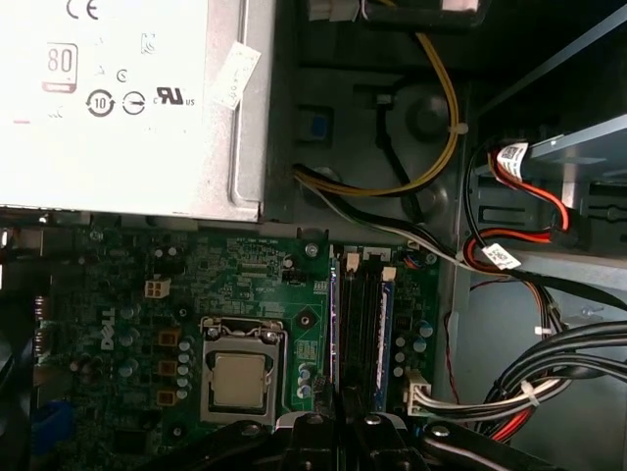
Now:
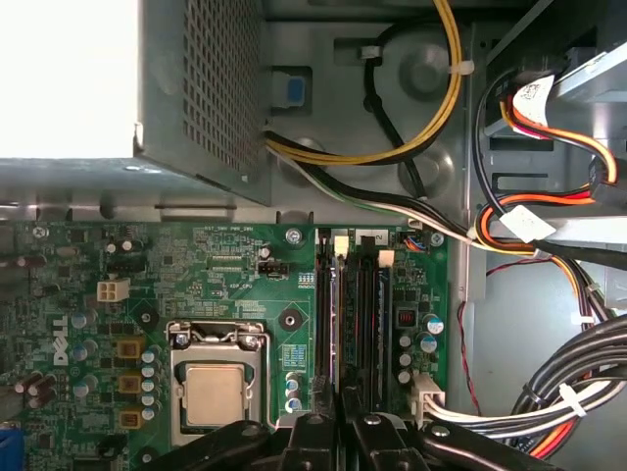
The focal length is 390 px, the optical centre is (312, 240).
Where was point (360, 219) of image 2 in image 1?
[367, 238]
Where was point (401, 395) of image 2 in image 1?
[395, 386]
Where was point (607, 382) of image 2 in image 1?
[558, 380]
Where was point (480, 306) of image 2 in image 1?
[463, 315]
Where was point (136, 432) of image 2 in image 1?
[170, 408]
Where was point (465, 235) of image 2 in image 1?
[454, 257]
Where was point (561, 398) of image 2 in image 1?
[522, 392]
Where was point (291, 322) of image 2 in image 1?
[306, 321]
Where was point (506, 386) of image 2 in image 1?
[481, 383]
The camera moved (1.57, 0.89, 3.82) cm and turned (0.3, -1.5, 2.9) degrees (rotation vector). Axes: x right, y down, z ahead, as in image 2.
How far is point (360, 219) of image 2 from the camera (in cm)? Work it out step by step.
Same point in image 1: (367, 238)
Lens distortion: small
Without the rotation = (367, 238) rotated by (-0.3, 1.5, -2.9) degrees = (377, 237)
Parallax in y = 237 - 219 = 18 px
Pixels from centre = 237 - 240 = -3 px
Depth = (focal length · move down - pixels from centre · move ahead) / parallax = (390 · 0.89 - (-3) · 3.82) / 18 = (347.1 - (-11.46)) / 18 = 358.56 / 18 = 19.9 cm
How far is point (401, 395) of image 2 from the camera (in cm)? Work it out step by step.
Same point in image 1: (395, 386)
Lens distortion: small
Without the rotation = (395, 386) rotated by (-0.3, 1.5, -2.9) degrees = (413, 385)
Parallax in x = 413 - 401 = 12 px
Pixels from centre = 413 - 312 = 101 px
Depth = (focal length · move right - pixels from centre · move ahead) / parallax = (390 · 1.57 - 101 · 3.82) / 12 = (612.3 - 385.82) / 12 = 226.48 / 12 = 18.9 cm
